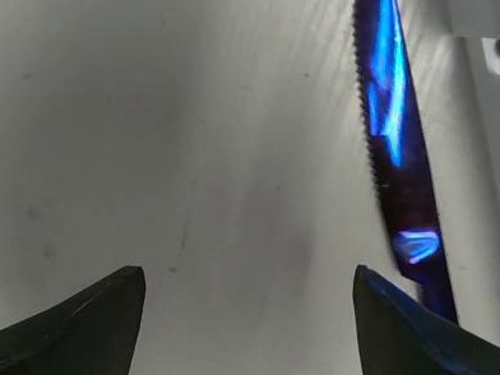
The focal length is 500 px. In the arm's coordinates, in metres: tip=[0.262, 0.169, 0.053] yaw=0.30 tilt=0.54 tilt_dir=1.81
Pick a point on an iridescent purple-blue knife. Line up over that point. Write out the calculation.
Iridescent purple-blue knife: pixel (399, 158)
Going straight down, the gripper lands at: (248, 227)
Offset right in the picture: about 0.055 m
Offset up in the picture: about 0.028 m
Picture right, in the arm's axes = (cos(yaw), sin(yaw)) = (cos(0.30), sin(0.30)) = (0.955, 0.296)
Picture up, in the arm's axes = (-sin(yaw), cos(yaw)) = (-0.296, 0.955)
Move = offset right * picture right + offset up * picture up = 0.055 * (0.955, 0.296) + 0.028 * (-0.296, 0.955) = (0.044, 0.043) m
New position = tip + move = (0.262, 0.169) + (0.044, 0.043) = (0.306, 0.212) m
Distance to move = sqrt(0.044^2 + 0.043^2) = 0.062 m
Lined up before moving (within 0.02 m)? 0.062 >= 0.02, so no
